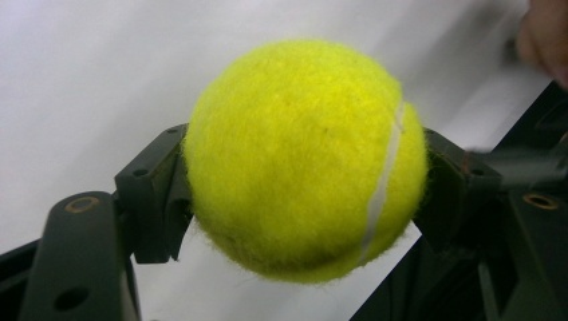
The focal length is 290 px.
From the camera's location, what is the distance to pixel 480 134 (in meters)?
0.210

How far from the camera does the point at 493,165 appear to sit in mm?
106

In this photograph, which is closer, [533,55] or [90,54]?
[90,54]

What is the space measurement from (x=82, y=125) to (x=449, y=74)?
23.1cm

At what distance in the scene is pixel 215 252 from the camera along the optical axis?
185mm

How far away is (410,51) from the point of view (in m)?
0.190

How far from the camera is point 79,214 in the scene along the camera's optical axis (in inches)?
2.68

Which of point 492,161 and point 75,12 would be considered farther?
point 75,12

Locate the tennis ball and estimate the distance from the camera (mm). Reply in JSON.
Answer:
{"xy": [304, 161], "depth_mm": 59}

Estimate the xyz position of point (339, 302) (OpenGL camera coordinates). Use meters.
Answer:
(0.040, -0.102, -0.208)

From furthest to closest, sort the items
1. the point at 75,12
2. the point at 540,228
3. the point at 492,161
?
1. the point at 75,12
2. the point at 492,161
3. the point at 540,228

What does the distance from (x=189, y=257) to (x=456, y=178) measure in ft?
0.522

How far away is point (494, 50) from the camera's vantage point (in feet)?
0.663

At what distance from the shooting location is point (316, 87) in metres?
0.060

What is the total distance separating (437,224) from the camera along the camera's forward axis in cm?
8.4

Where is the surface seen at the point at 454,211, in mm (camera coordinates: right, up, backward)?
(45, -13, -76)

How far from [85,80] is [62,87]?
12 mm

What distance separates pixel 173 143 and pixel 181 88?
86 mm
